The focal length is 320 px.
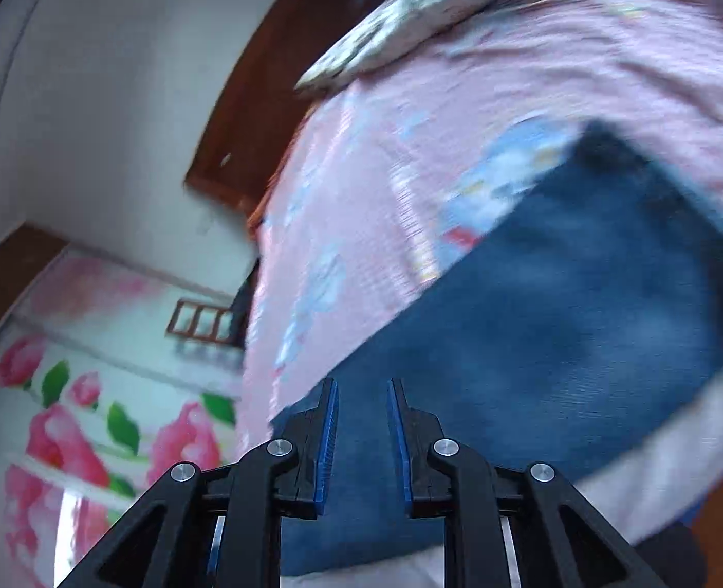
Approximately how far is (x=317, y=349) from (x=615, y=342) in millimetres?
383

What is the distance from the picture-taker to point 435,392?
199 millimetres

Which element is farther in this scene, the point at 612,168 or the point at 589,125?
the point at 589,125

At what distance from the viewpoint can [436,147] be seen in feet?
1.119

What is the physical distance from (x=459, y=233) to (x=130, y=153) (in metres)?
2.296

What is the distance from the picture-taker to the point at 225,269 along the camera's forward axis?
2.210 m

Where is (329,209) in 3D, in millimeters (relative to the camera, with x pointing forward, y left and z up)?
(651, 66, 176)

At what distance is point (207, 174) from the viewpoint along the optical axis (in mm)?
1760

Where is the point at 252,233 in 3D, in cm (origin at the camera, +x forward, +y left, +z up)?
(154.9, 55.5, 31.4)

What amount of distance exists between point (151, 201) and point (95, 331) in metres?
0.955

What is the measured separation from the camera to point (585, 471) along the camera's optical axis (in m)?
0.105

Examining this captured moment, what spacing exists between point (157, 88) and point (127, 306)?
4.789 ft

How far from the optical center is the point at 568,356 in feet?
0.432

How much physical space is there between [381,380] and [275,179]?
139.9 centimetres

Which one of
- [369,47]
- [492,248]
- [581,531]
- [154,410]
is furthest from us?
[154,410]

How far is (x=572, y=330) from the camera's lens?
13.4 cm

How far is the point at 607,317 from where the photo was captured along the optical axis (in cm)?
11.9

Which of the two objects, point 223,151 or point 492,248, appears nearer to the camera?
point 492,248

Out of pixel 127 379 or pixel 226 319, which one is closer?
pixel 127 379

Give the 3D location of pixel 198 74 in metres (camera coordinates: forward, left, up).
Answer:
(1.428, 0.995, 1.365)

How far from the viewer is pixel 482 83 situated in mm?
288

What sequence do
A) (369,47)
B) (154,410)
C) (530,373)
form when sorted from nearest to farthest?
(530,373)
(369,47)
(154,410)

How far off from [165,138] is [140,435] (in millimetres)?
1780
